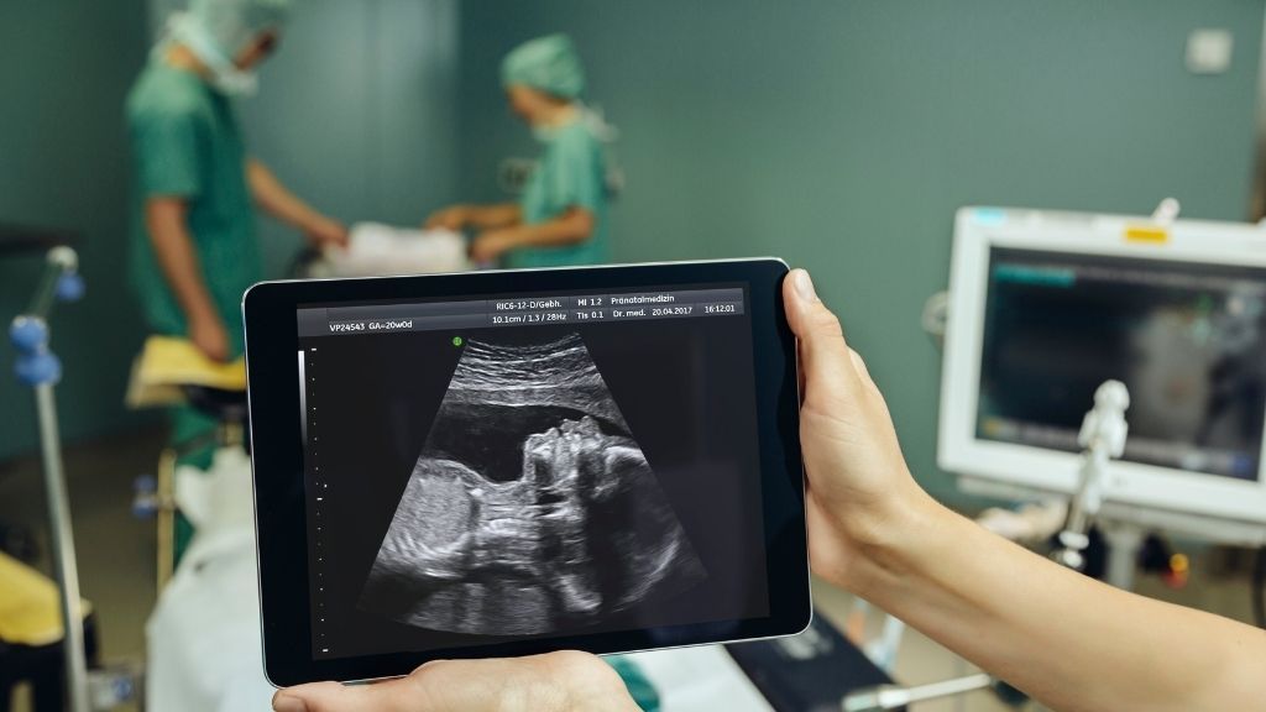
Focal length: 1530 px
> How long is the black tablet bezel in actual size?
23.8 centimetres
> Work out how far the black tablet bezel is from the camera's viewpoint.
66.3 centimetres
